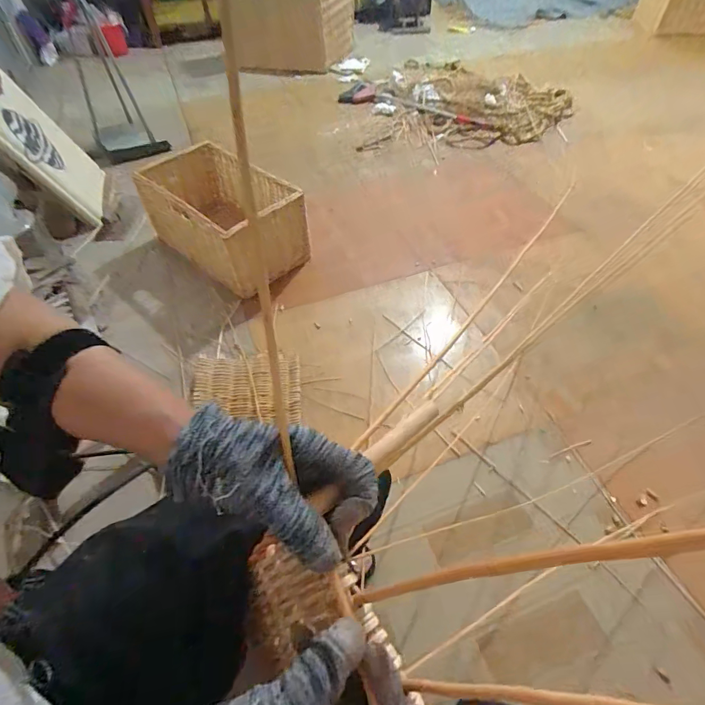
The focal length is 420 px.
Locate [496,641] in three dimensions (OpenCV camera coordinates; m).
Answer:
(0.238, 0.476, 0.687)

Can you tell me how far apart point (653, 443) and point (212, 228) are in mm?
1110

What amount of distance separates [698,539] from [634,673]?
356mm

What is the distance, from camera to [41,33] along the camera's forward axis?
6.070ft

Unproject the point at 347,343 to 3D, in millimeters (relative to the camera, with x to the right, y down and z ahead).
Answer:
(-14, -24, 1132)

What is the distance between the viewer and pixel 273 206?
1123mm

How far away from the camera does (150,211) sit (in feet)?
4.004

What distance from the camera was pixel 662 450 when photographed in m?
0.895

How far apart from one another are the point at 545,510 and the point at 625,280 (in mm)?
847

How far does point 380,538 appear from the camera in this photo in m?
0.812

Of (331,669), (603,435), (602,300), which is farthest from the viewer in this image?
(602,300)

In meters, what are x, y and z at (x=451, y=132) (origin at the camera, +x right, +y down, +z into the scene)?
(0.421, -0.935, 1.772)

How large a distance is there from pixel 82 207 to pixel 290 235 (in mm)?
677

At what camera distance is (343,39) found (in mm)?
2359

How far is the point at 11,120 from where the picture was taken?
115.6 centimetres

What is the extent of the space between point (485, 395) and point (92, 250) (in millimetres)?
1289

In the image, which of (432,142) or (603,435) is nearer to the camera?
(603,435)

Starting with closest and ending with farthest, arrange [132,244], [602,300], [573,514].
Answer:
[573,514]
[602,300]
[132,244]

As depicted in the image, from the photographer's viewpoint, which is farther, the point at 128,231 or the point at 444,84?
the point at 444,84

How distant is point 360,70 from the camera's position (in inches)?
87.32

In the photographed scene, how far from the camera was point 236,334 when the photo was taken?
3.725 feet

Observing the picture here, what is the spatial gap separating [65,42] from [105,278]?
4.610 feet

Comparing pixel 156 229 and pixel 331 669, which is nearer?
pixel 331 669
